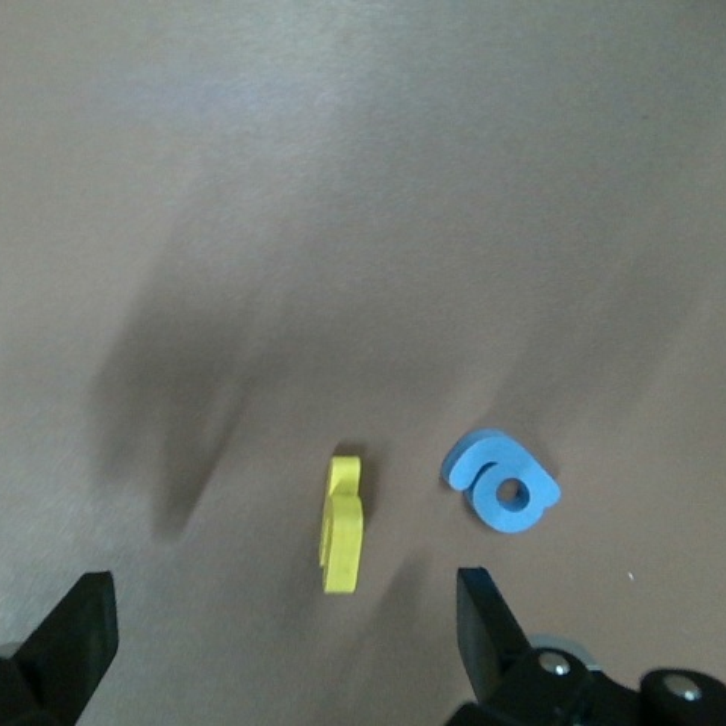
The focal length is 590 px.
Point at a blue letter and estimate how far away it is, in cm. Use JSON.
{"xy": [502, 481], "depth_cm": 18.1}
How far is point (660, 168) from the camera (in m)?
0.17
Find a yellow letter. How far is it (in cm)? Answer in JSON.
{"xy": [344, 522], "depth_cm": 15.8}
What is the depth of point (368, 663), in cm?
18.9
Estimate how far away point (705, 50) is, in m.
0.17
